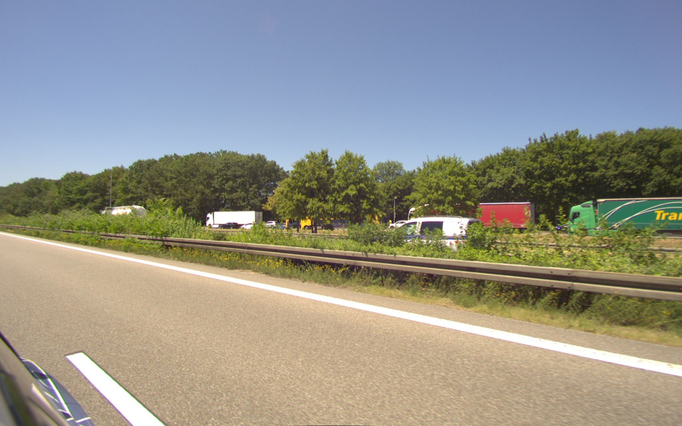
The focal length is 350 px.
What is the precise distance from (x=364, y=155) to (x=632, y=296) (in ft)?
139

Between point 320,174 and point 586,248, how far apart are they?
36.6 metres

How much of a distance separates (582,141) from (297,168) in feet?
131

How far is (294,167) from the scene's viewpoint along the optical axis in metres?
43.9

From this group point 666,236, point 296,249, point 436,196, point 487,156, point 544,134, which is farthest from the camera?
point 487,156

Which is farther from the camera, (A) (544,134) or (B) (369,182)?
(A) (544,134)

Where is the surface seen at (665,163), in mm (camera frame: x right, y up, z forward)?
(39890, 5672, 42803)

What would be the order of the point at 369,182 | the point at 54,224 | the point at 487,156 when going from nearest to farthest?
1. the point at 54,224
2. the point at 369,182
3. the point at 487,156

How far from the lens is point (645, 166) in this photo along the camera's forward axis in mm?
43389

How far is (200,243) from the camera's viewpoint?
1223 cm

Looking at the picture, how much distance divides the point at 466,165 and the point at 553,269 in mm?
32657

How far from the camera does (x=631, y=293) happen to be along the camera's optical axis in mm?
4640

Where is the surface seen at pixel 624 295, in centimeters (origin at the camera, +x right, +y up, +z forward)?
(386, -109, 473)

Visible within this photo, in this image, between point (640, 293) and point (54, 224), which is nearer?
point (640, 293)

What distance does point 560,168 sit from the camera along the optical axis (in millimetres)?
49938

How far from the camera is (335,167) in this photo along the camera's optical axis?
46.2m

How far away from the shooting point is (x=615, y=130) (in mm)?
49726

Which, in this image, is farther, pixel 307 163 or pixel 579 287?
pixel 307 163

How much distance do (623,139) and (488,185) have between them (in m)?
17.3

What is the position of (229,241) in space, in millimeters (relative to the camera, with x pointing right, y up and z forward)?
(-3877, -1054, 12976)

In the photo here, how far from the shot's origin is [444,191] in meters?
35.2

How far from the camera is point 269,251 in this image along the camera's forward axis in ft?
32.0

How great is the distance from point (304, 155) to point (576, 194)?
1507 inches
